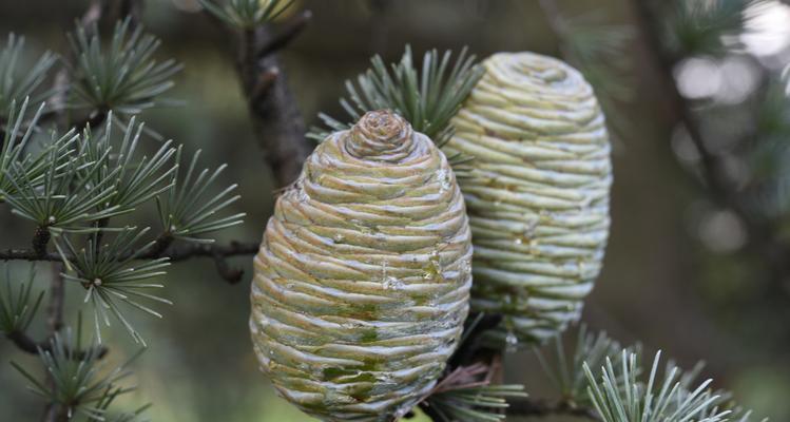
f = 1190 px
From the surface at 436,291, how far is the large green cone at pixel 534,192? In centimetres, please. A rough figure will do. Leave out the unit.
6

distance from the surface at 485,249 to the surface at 289,228? In centimetres, please. A rough figure will do. Leave out the unit.
7

I'd like the distance from the camera to the large green cone at pixel 534,192. In centimetres, please. A rough figure will do. Leave out the unit.
36

Tell me the distance from the viewpoint to the surface at 504,224. In centimetres, please. A rough figure will do. Leave out the unit.
35

